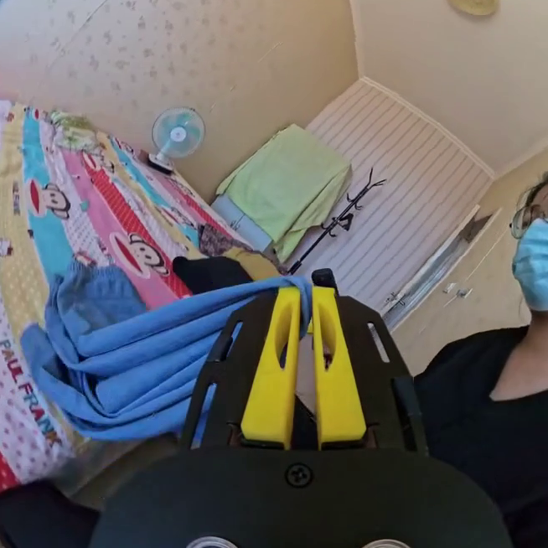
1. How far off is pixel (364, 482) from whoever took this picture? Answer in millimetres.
38 mm.
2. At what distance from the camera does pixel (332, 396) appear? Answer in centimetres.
6.6 cm.
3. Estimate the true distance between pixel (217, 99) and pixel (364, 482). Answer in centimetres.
247.5 cm.
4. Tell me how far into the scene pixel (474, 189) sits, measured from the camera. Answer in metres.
2.251 m.
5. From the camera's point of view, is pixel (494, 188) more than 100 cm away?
Yes.
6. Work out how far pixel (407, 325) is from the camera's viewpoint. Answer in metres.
1.576 m.
